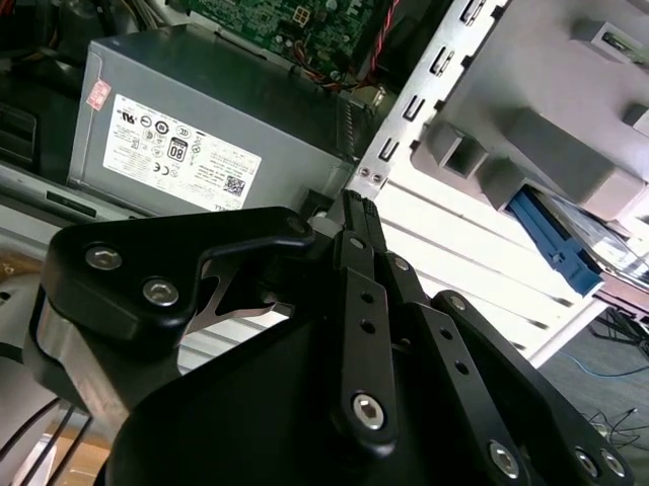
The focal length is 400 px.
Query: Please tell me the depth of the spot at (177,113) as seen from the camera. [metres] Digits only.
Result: 0.200
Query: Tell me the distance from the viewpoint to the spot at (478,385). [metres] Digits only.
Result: 0.080
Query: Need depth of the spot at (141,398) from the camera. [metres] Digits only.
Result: 0.066
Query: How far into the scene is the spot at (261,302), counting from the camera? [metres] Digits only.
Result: 0.110
